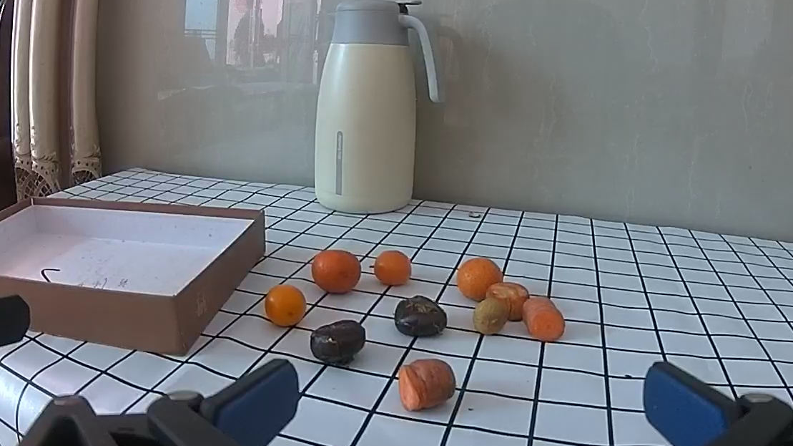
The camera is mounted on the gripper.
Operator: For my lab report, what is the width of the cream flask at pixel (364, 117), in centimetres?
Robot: 12.9 cm.
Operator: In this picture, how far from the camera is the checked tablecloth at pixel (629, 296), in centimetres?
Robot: 50.0 cm.
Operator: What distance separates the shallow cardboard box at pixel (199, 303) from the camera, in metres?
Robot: 0.362 m.
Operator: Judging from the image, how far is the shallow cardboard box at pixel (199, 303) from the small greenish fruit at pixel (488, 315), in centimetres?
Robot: 22.1 cm.
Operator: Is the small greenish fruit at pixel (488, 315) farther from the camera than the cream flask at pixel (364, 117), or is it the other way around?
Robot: The cream flask.
